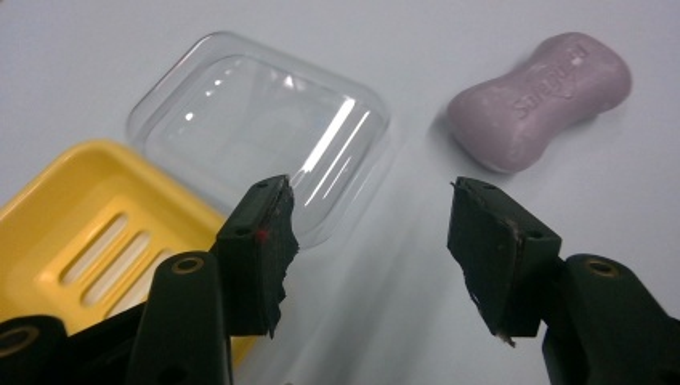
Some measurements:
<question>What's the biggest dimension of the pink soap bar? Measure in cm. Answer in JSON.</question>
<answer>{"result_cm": 8.7}</answer>
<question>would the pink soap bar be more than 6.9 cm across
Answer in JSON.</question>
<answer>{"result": false}</answer>
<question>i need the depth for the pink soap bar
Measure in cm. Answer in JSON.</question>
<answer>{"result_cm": 16.0}</answer>
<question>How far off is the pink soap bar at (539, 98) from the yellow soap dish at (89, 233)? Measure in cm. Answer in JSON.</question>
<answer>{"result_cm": 22.8}</answer>
